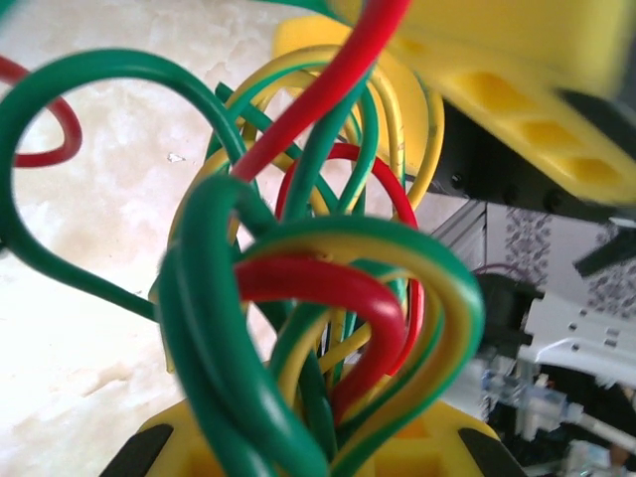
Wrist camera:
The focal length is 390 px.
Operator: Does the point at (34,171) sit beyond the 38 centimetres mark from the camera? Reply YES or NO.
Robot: NO.
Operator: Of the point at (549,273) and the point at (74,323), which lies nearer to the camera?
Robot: The point at (74,323).
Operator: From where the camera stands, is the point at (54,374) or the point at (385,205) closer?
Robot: The point at (54,374).
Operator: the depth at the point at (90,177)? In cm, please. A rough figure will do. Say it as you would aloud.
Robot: Twenty-one centimetres.
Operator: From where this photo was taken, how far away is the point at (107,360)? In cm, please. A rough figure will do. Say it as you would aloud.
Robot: Twenty-three centimetres.
